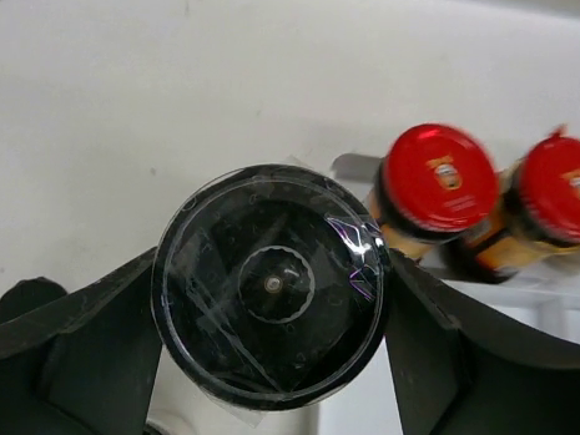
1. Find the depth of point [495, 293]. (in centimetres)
Approximately 37cm
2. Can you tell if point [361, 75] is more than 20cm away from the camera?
Yes
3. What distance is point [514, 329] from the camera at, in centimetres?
Approximately 8cm
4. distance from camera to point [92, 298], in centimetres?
Approximately 10cm
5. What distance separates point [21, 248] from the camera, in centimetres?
Approximately 37cm
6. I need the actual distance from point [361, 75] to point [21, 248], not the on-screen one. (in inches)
Approximately 13in
